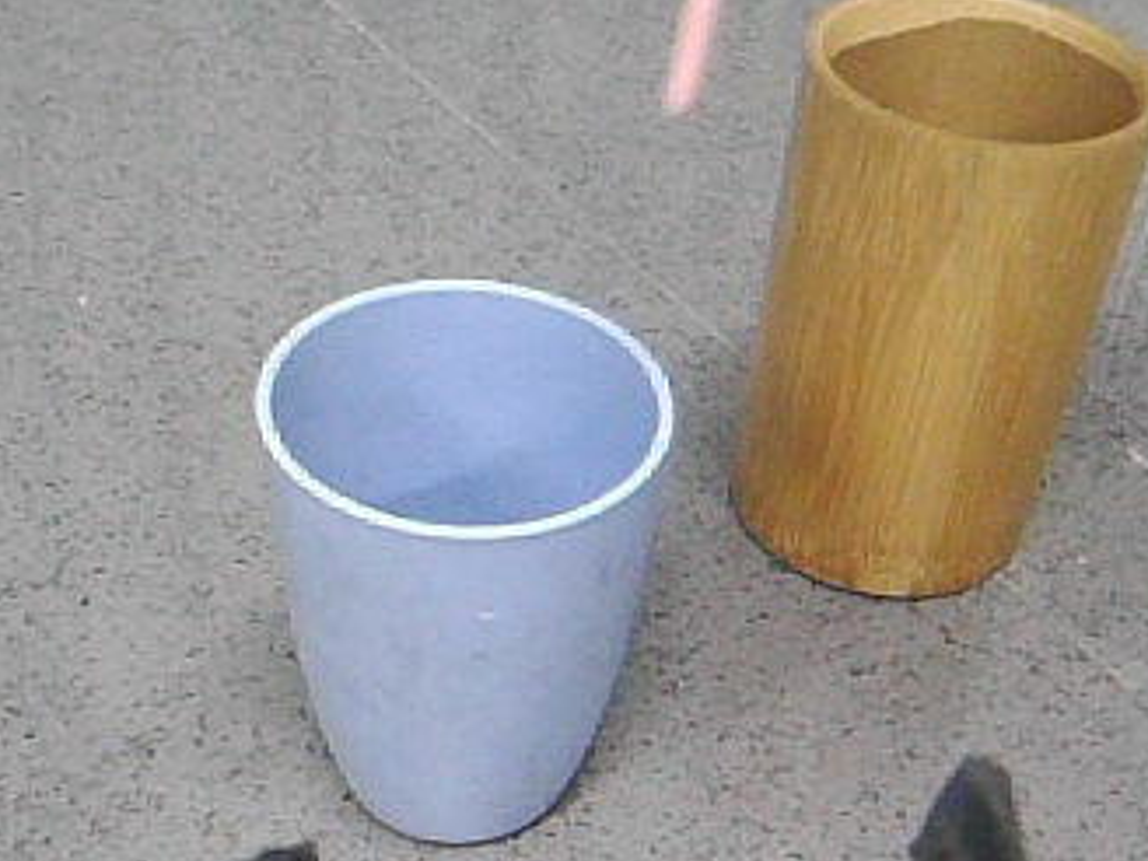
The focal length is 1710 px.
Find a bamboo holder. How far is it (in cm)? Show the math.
Pixel: (1037, 120)
Endpoints: (773, 266), (1094, 320)
Size in pixels = sqrt((1094 - 773)^2 + (320 - 266)^2) = 326 px
Physical size ≈ 7.6 cm
Distance = focal length * physical size / size in pixels = 1710 * 7.6 / 326 = 39.9 cm
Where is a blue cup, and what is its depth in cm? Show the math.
Pixel: (463, 435)
Endpoints: (463, 281), (463, 841)
Size in pixels = 841 - 281 = 560 px
Physical size ≈ 11.8 cm
Distance = focal length * physical size / size in pixels = 1710 * 11.8 / 560 = 36.0 cm
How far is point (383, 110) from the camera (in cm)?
60.9
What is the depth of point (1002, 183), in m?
0.363
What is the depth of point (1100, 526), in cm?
47.8
